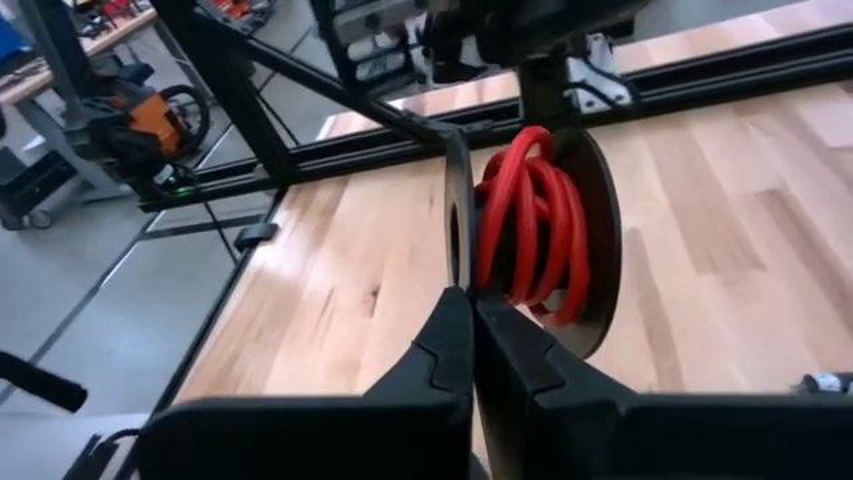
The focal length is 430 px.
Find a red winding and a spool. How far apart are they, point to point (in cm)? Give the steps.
Red winding: at (525, 184), depth ≈ 11.6 cm
Spool: at (600, 308), depth ≈ 11.1 cm
Offset across the image ≈ 3.7 cm
Depth offset = 11.6 - 11.1 = 0.5 cm
Distance = sqrt(offset across the image^2 + depth offset^2) = sqrt(3.7^2 + 0.5^2) = 3.7 cm
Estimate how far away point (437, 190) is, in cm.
49.2
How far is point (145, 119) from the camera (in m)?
2.630
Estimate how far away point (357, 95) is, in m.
0.178
